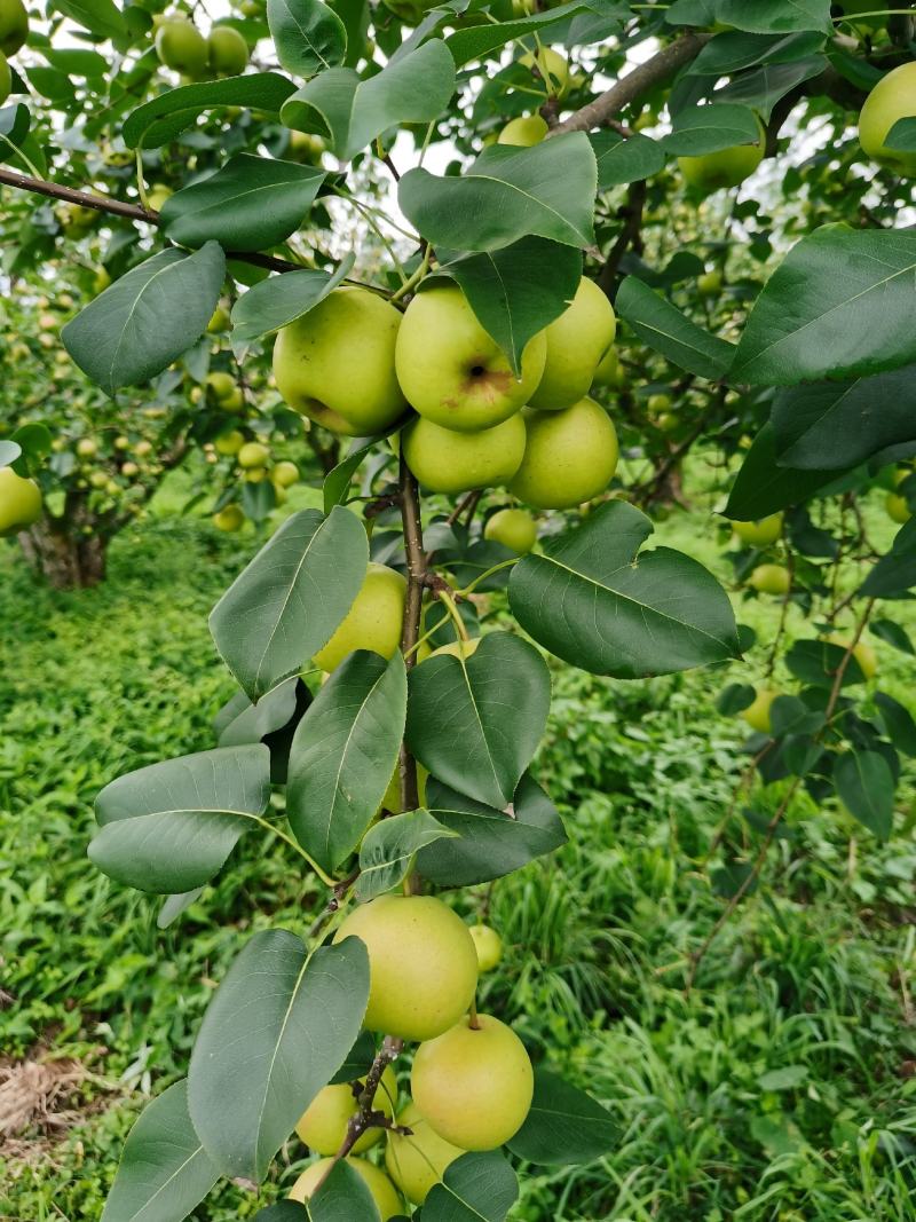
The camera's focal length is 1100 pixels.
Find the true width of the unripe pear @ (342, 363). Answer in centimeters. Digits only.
6.3
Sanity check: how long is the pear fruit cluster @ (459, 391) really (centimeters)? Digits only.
15.2
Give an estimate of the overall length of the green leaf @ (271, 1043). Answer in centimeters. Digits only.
9.8
